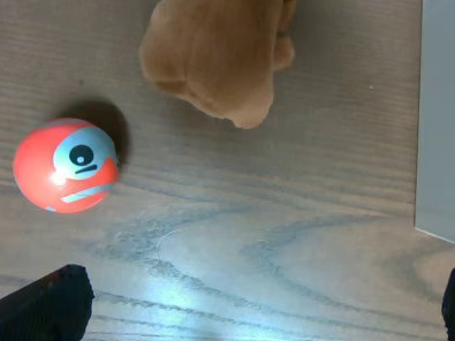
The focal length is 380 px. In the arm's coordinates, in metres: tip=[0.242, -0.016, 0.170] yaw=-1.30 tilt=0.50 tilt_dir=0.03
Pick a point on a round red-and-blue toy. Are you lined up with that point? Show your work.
Round red-and-blue toy: pixel (66, 160)
Going straight down, the gripper lands at: (230, 206)
Error right in the picture: about -0.096 m
Error up in the picture: about 0.032 m
Picture right, in the arm's axes = (cos(yaw), sin(yaw)) = (cos(-1.30), sin(-1.30)) = (0.267, -0.964)
Picture up, in the arm's axes = (-sin(yaw), cos(yaw)) = (0.964, 0.267)
Move = error right * picture right + error up * picture up = -0.096 * (0.267, -0.964) + 0.032 * (0.964, 0.267) = (0.005, 0.101) m
Target = tip + move = (0.242, -0.016) + (0.005, 0.101) = (0.247, 0.085) m
Distance to move = sqrt(0.005^2 + 0.101^2) = 0.101 m
Lined up (within 0.02 m)? 0.101 >= 0.02, so no
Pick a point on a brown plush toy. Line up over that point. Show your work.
Brown plush toy: pixel (217, 44)
Going straight down, the gripper lands at: (230, 206)
Error right in the picture: about -0.012 m
Error up in the picture: about 0.096 m
Picture right, in the arm's axes = (cos(yaw), sin(yaw)) = (cos(-1.30), sin(-1.30)) = (0.267, -0.964)
Picture up, in the arm's axes = (-sin(yaw), cos(yaw)) = (0.964, 0.267)
Move = error right * picture right + error up * picture up = -0.012 * (0.267, -0.964) + 0.096 * (0.964, 0.267) = (0.089, 0.037) m
Target = tip + move = (0.242, -0.016) + (0.089, 0.037) = (0.331, 0.021) m
Distance to move = sqrt(0.089^2 + 0.037^2) = 0.096 m
Lined up to begin with (within 0.02 m)? 0.096 >= 0.02, so no
